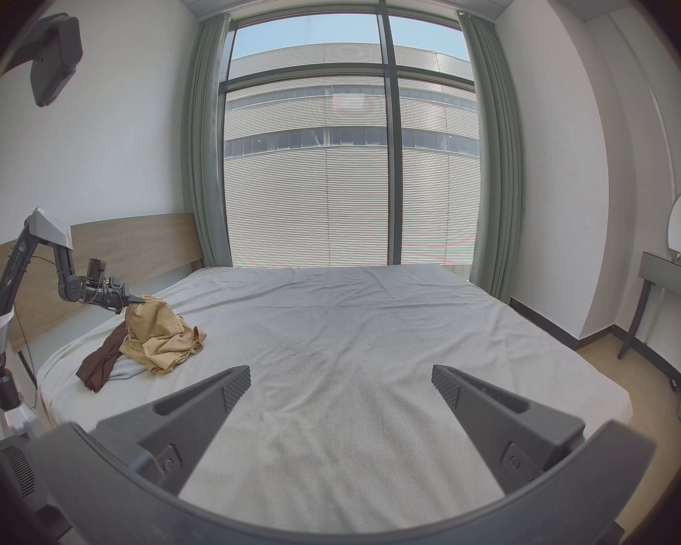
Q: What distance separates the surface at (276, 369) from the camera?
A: 1.6 ft
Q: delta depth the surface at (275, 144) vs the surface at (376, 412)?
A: 3.4 ft
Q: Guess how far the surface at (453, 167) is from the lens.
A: 4.4 ft
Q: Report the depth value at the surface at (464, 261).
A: 5.0 ft
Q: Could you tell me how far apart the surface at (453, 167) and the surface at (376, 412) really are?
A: 5.6 ft
